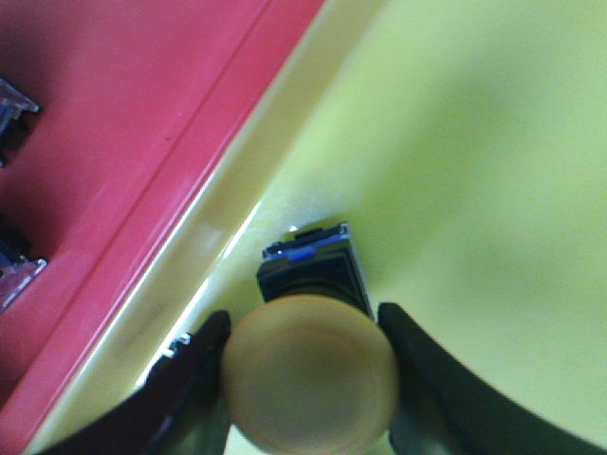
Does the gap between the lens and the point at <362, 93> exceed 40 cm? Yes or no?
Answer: No.
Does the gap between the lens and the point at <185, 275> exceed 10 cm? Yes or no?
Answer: Yes.
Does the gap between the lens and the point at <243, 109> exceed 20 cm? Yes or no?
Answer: No.
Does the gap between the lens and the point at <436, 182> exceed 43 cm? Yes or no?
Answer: No.
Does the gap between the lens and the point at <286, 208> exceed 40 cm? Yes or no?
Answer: No.
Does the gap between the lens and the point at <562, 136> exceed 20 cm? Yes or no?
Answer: No.
